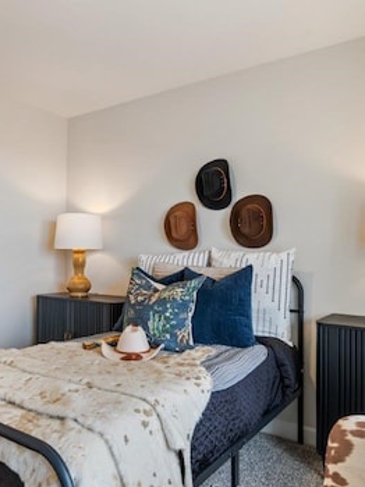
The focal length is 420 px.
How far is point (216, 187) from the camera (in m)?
3.117
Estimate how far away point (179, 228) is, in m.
3.305
